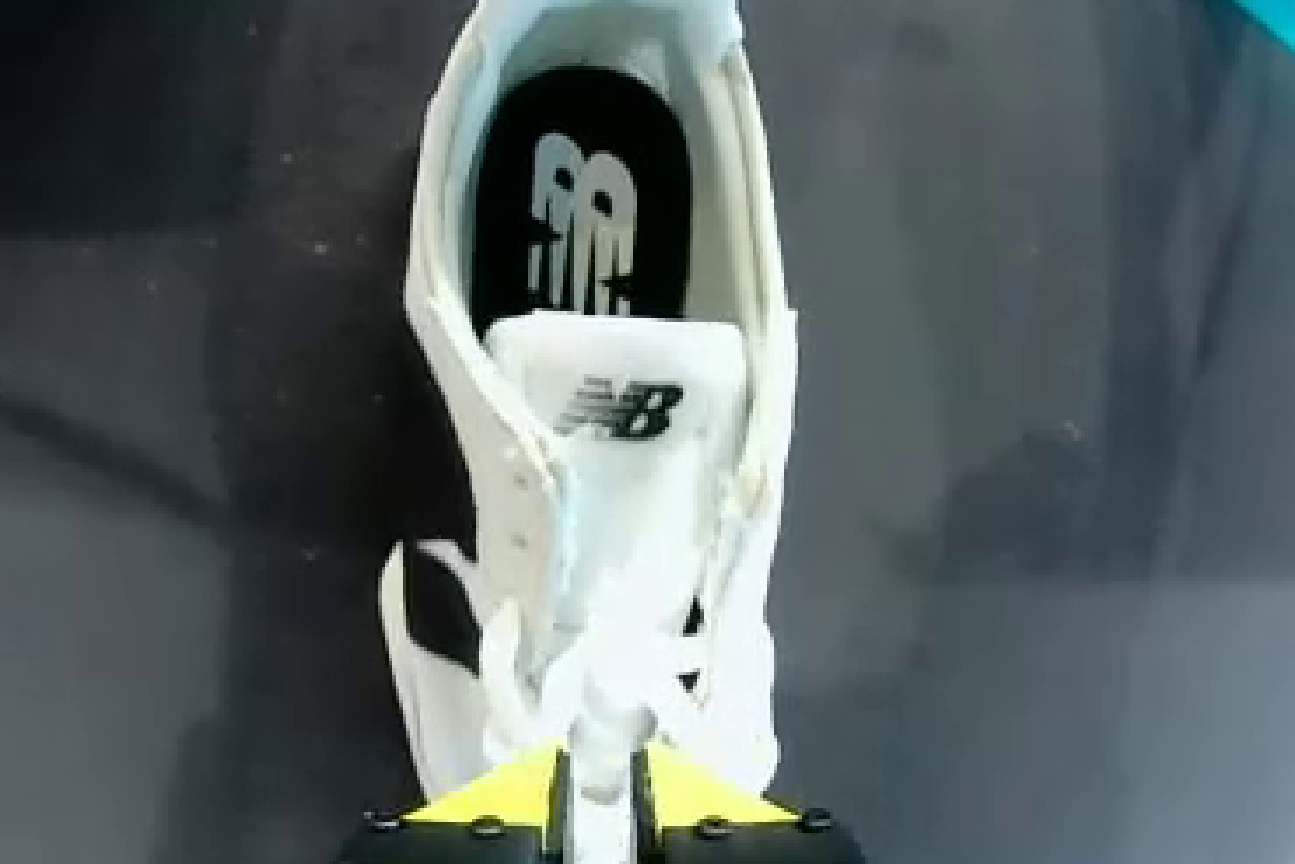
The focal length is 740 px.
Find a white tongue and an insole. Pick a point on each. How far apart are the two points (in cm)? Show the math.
White tongue: at (642, 400), depth ≈ 12.9 cm
Insole: at (589, 173), depth ≈ 18.3 cm
Offset in the image plane ≈ 6.8 cm
Depth offset = 18.3 - 12.9 = 5.4 cm
Total distance = √(offset in the image plane² + depth offset²) = √(6.8² + 5.4²) = 8.7 cm
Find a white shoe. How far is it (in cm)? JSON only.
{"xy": [596, 281], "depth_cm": 19.0}
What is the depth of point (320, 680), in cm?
23.7
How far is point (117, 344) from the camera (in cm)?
21.5
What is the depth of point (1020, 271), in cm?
25.0
